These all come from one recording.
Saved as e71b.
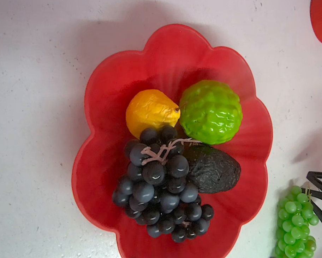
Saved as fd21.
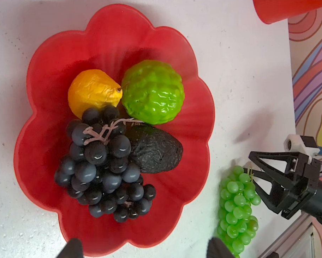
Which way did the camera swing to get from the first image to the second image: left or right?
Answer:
Right.
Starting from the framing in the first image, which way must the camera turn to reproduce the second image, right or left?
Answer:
Right.
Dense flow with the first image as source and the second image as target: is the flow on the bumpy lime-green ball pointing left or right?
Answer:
Left.
